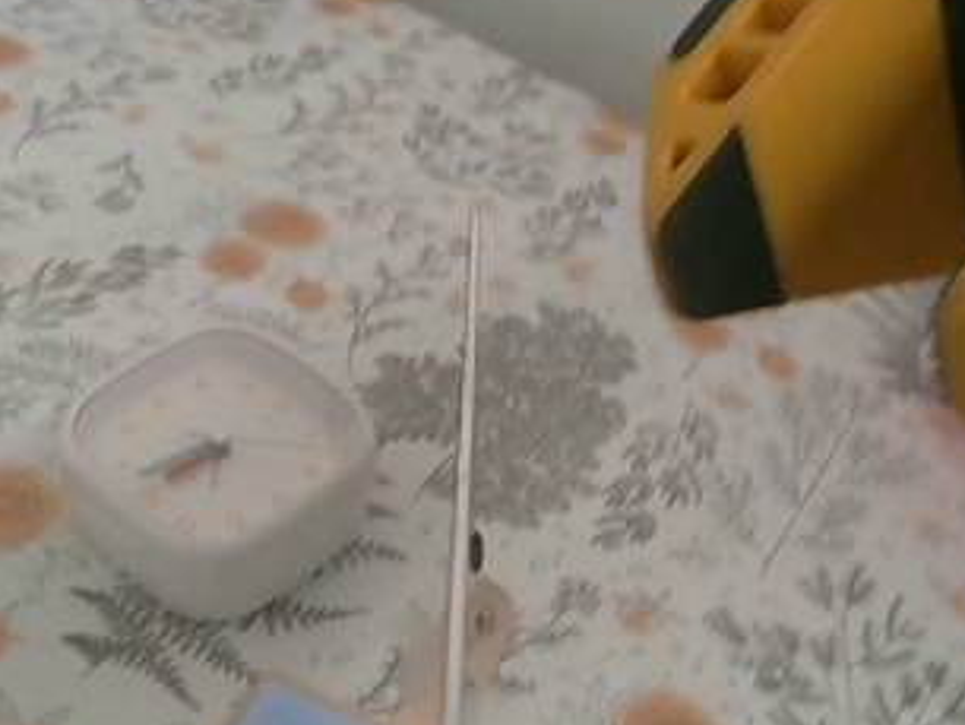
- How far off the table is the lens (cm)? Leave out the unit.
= 32.3
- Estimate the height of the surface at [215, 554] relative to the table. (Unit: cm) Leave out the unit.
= 3.4
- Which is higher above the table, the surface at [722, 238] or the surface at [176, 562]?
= surface at [722, 238]
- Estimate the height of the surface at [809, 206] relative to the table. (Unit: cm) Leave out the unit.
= 24.6
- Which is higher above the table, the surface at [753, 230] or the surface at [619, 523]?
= surface at [753, 230]
